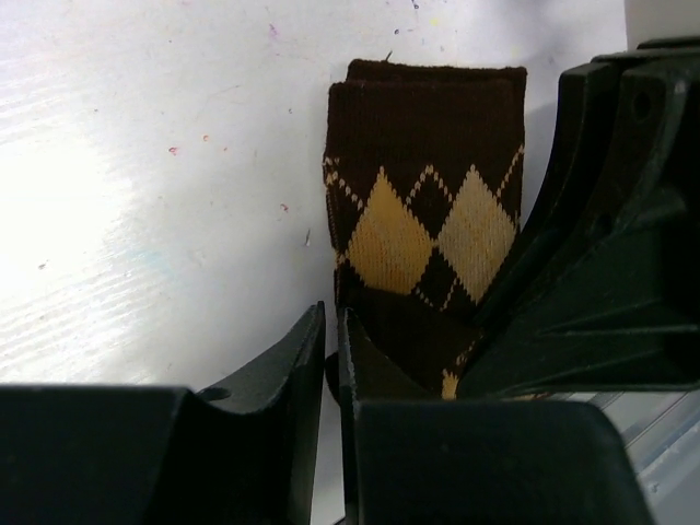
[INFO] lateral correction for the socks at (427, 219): right
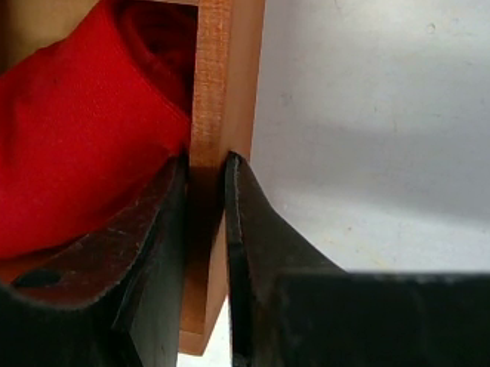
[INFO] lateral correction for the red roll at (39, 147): left
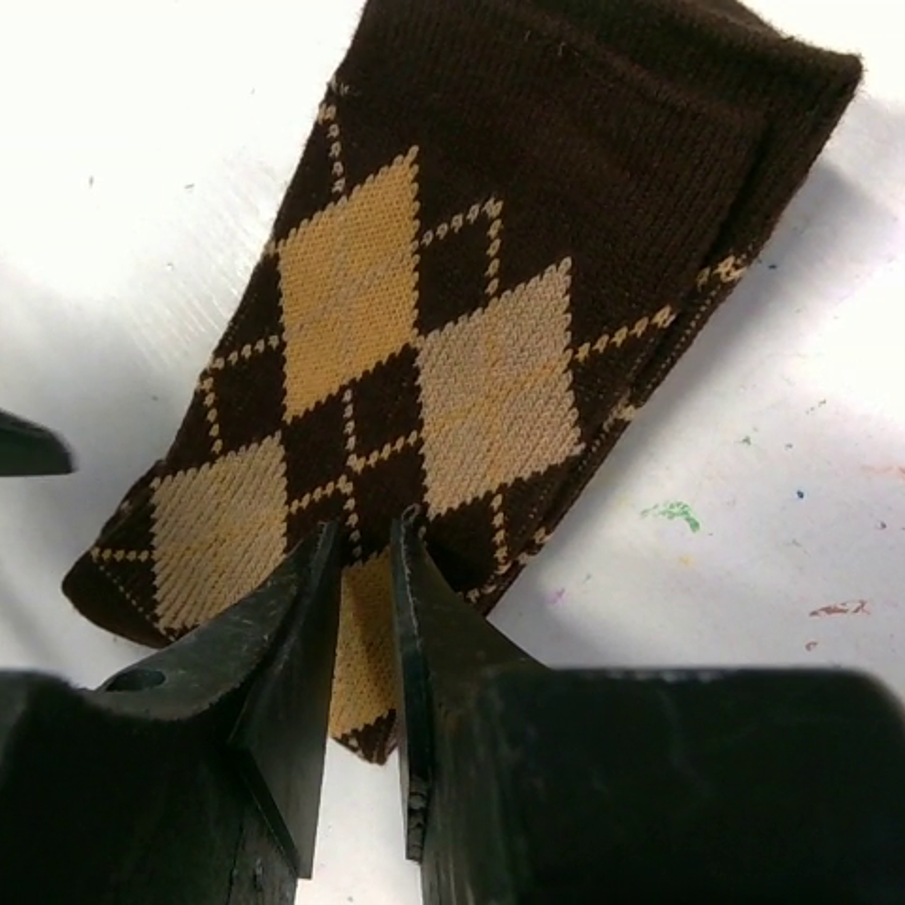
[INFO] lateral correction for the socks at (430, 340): right
